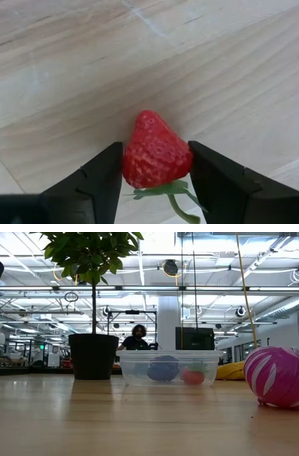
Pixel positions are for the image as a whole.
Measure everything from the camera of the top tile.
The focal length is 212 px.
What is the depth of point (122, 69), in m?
0.10
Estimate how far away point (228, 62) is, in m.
0.11
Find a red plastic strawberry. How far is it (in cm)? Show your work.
Position in the image: (155, 149)
Edge pixels: (126, 180), (175, 132)
Size in the image = √((175 - 126)² + (180 - 132)²) = 69 px
True size ≈ 3.0 cm
Distance = focal length · true size / size in the image = 212 · 3.0 / 69 = 9.2 cm
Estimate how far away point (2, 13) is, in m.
0.08
